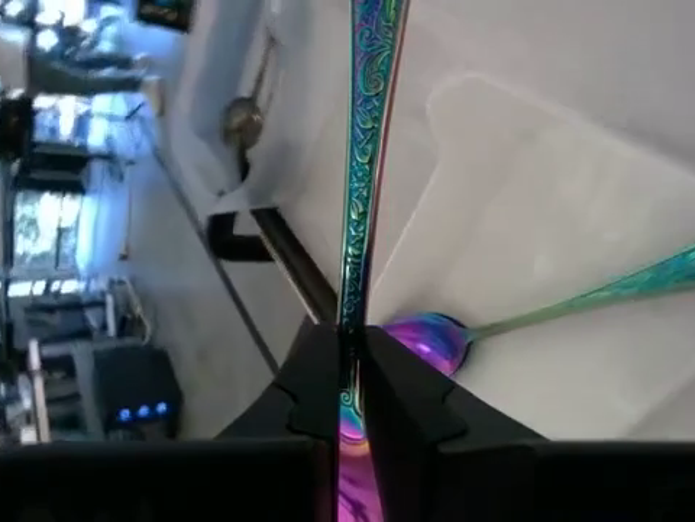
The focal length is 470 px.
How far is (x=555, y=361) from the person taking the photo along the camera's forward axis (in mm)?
255

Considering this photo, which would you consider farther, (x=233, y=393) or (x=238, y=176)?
(x=233, y=393)

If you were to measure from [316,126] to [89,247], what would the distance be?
4.24 meters

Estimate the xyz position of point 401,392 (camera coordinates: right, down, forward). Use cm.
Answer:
(0.8, 2.0, 7.3)

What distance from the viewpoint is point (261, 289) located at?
7.033 ft

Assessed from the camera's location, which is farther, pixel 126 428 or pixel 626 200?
pixel 126 428

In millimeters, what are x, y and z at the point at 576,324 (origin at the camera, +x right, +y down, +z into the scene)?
(115, 32, 247)

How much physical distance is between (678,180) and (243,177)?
31.4 cm

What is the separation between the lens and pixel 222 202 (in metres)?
0.41

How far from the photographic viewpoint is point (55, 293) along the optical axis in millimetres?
3837

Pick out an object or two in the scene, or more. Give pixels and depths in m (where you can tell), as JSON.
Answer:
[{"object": "teal handle", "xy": [650, 283], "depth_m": 0.216}, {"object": "purple spoon", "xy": [427, 345]}, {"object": "iridescent spoon", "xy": [364, 145], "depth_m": 0.079}]

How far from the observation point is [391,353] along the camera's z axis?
0.09 metres

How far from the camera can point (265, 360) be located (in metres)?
2.10

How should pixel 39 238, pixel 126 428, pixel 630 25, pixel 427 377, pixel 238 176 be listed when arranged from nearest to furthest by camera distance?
pixel 427 377, pixel 630 25, pixel 238 176, pixel 126 428, pixel 39 238

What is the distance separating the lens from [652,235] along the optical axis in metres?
0.22

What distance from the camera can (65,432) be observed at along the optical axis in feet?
9.35

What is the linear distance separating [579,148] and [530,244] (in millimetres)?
52

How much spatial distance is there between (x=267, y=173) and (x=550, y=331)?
263 millimetres
